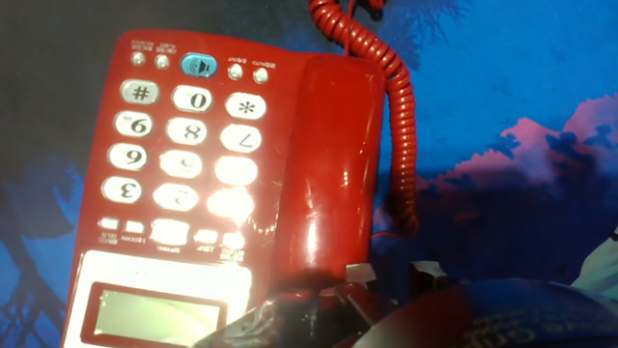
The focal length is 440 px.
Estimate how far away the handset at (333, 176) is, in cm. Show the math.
Actual span ≈ 4.9 cm
Opposite edges: (286, 170), (375, 182)
Span in pixels = √((375 − 286)² + (182 − 170)²) = 90 px
Depth = focal length × actual span / span in pixels = 440 × 4.9 / 90 = 24.0 cm
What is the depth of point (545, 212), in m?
0.277
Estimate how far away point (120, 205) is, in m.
0.242
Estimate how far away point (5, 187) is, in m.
0.292
